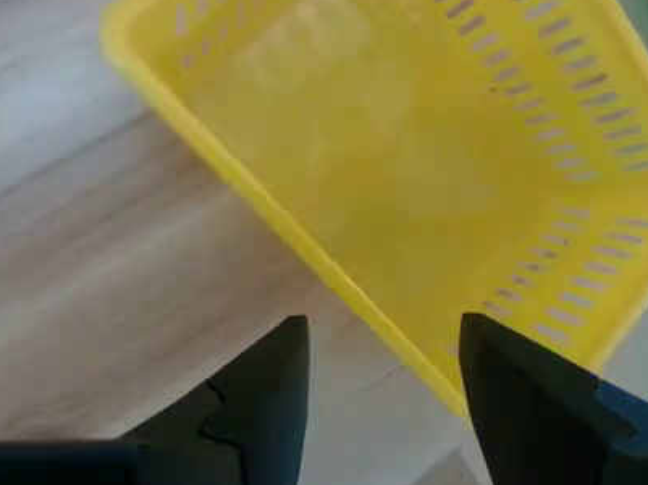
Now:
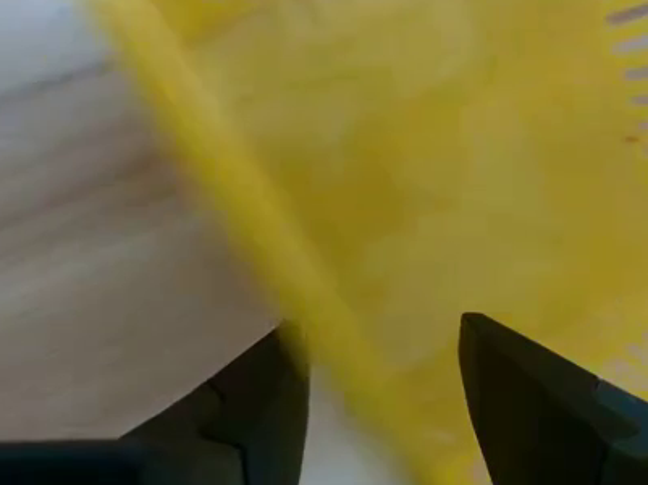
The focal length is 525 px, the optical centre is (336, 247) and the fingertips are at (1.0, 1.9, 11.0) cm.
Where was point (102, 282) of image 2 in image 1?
[166, 252]
